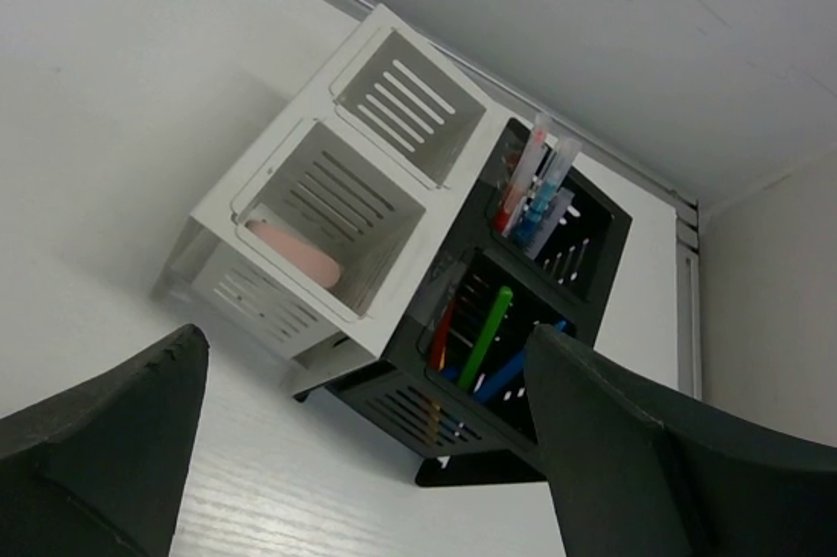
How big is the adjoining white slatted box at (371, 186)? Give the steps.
Actual span ≈ 20.2 cm
Edges: (244, 328), (468, 79)
Span in pixels = √((468 − 244)² + (328 − 79)²) = 335 px
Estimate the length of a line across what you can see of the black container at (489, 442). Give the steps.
Actual span ≈ 20.4 cm
Edges: (420, 454), (601, 190)
Span in pixels = √((601 − 420)² + (454 − 190)²) = 320 px
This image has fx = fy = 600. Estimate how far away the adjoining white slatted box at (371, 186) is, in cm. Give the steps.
Distance = focal length × actual span / span in pixels = 600 × 20.2 / 335 = 36.2 cm
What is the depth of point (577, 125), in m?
0.65
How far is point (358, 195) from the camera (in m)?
0.34
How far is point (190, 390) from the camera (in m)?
0.13
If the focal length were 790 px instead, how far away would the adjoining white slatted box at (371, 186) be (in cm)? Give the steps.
Distance = focal length × actual span / span in pixels = 790 × 20.2 / 335 = 47.6 cm
